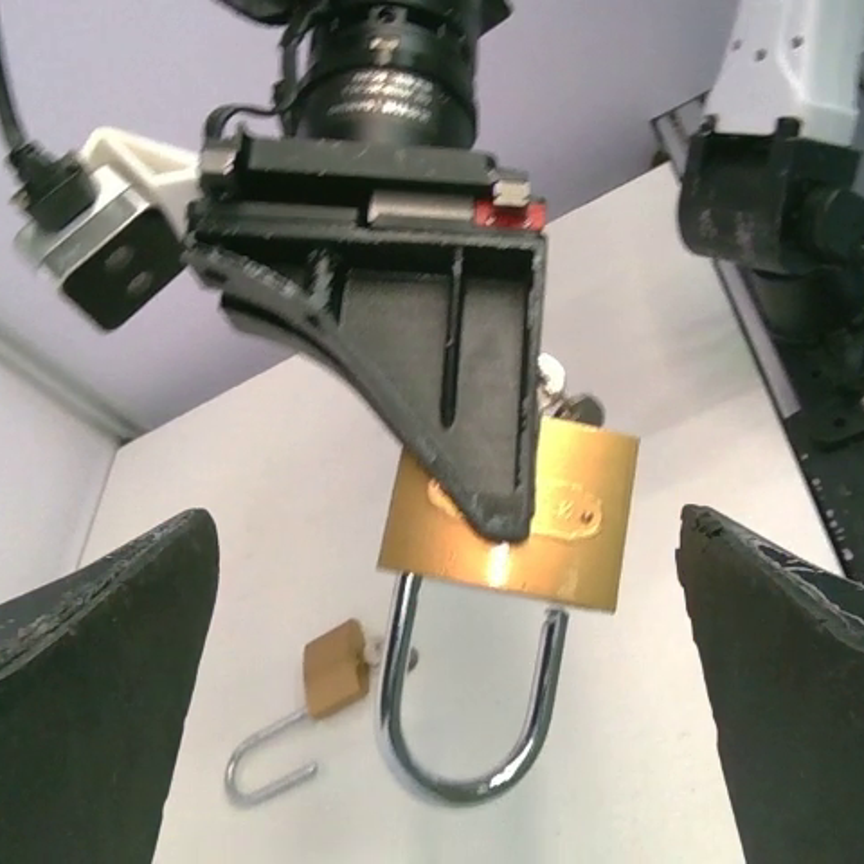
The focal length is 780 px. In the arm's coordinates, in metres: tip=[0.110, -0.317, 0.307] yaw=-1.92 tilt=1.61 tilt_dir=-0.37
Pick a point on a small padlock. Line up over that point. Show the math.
Small padlock: pixel (335, 670)
Going straight down, the gripper lands at: (809, 861)
Offset right in the image ≈ -0.268 m
Offset up in the image ≈ 0.149 m
Image right, in the arm's axes = (cos(yaw), sin(yaw)) = (cos(-1.92), sin(-1.92)) = (-0.342, -0.940)
Image up, in the arm's axes = (-sin(yaw), cos(yaw)) = (0.940, -0.342)
Move = offset right * image right + offset up * image up = -0.268 * (-0.342, -0.940) + 0.149 * (0.940, -0.342) = (0.232, 0.201) m
New position = tip + move = (0.110, -0.317) + (0.232, 0.201) = (0.342, -0.116) m
Length of the move = sqrt(0.232^2 + 0.201^2) = 0.307 m
Lined up already (within 0.02 m)? 0.307 >= 0.02, so no
